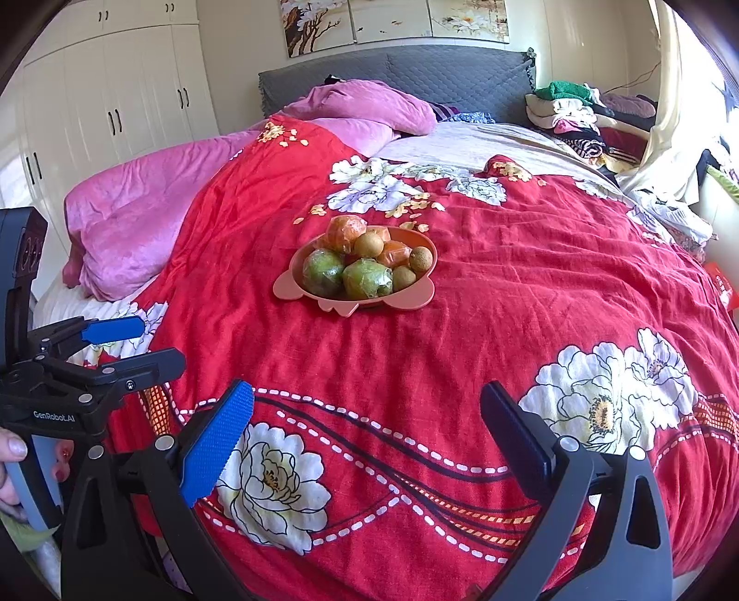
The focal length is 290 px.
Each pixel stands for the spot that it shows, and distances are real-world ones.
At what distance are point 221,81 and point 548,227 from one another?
3.020m

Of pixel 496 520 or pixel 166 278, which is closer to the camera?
pixel 496 520

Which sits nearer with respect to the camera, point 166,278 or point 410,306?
point 410,306

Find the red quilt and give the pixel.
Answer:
[508, 286]

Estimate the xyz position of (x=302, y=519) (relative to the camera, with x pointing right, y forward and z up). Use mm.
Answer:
(-37, 127, -124)

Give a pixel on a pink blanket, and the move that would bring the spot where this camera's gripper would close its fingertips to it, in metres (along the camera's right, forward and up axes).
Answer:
(139,218), offset (-0.394, 0.229, 0.187)

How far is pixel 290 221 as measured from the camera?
15.65 inches

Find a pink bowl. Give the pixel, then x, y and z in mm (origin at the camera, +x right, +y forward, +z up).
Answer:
(418, 293), at (45, 240, 10)

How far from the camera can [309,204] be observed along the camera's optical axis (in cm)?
45.0

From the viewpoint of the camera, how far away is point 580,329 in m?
0.176

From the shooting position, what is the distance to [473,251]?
295mm

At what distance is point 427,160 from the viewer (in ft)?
2.154

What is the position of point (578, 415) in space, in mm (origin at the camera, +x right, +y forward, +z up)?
(136, 133, -70)

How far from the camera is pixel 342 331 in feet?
0.777

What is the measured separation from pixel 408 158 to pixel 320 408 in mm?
694

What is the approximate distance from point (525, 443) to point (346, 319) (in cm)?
19.1

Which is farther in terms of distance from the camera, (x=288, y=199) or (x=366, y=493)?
(x=288, y=199)

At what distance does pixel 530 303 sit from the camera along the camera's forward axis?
0.691ft

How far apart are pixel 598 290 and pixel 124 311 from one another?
59.2 cm

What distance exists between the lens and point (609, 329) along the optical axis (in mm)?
169
